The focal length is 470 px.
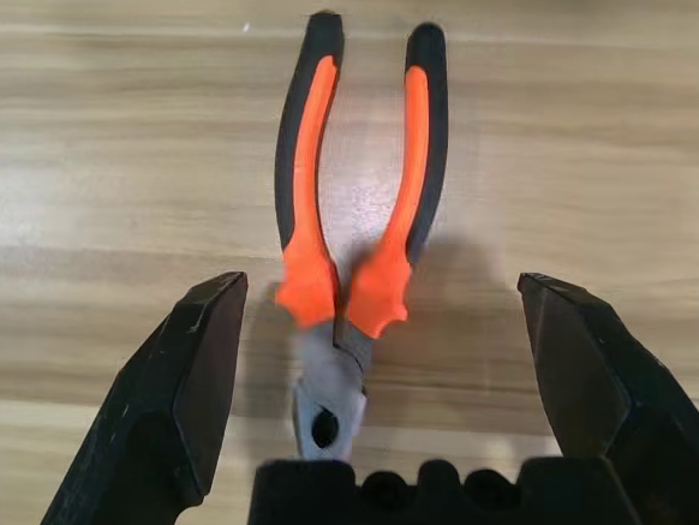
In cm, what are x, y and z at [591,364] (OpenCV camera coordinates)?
(4.6, 1.9, 9.0)

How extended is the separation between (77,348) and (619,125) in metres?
0.212

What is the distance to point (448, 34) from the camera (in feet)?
0.566

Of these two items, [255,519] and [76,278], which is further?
[76,278]

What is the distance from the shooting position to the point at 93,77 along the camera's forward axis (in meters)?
0.179

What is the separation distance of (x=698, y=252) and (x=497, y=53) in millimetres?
99

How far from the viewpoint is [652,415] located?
76 millimetres

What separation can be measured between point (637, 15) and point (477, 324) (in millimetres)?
124

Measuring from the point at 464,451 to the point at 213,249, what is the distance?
0.374 ft

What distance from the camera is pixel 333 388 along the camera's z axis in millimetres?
154

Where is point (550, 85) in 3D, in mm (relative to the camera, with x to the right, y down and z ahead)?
(72, -63, 170)

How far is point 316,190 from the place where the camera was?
0.543ft

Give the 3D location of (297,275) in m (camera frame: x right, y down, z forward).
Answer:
(-0.017, 0.004, 0.155)

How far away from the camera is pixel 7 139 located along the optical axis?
180mm

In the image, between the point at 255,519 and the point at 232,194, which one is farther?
the point at 232,194

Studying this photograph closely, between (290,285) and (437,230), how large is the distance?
2.20 inches

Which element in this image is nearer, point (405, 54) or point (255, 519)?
point (255, 519)

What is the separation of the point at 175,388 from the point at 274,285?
92mm

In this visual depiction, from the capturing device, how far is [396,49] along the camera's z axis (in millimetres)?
173

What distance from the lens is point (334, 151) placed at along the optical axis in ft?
0.567

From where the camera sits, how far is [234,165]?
174mm
